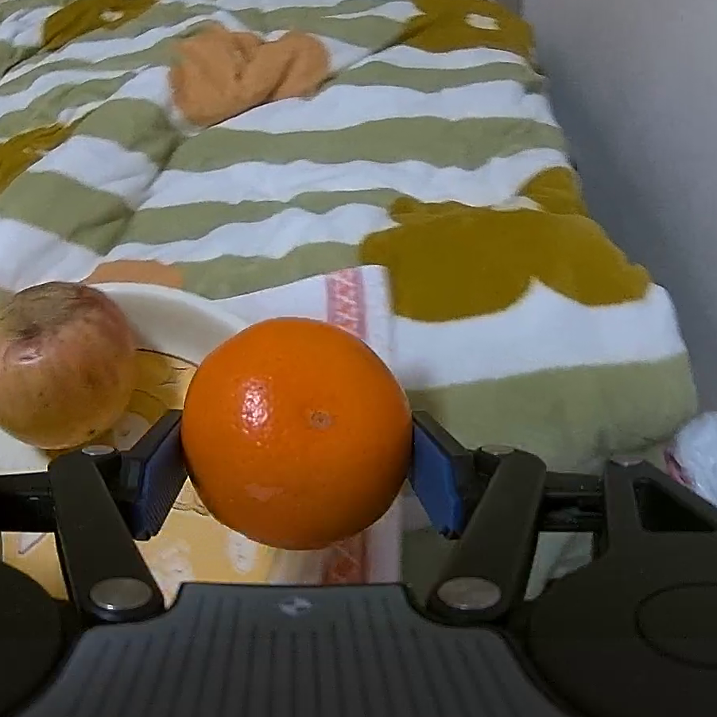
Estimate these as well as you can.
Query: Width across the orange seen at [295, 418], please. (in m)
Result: 0.049 metres
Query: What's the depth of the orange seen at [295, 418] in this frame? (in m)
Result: 0.115 metres
